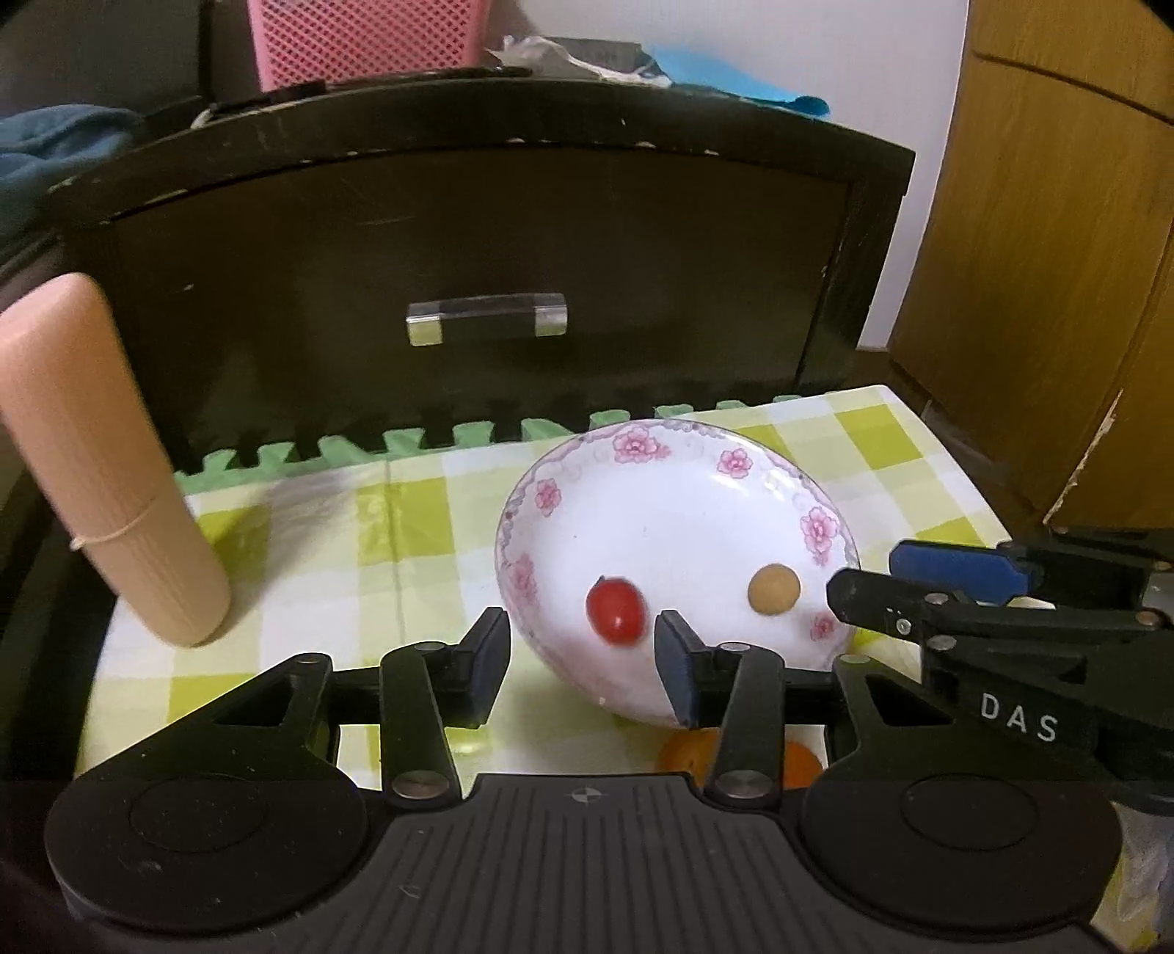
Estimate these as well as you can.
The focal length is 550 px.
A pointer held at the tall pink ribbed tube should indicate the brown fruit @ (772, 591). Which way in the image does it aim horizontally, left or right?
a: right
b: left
a
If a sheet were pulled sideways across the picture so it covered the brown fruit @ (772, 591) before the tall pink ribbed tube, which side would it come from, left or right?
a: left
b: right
b
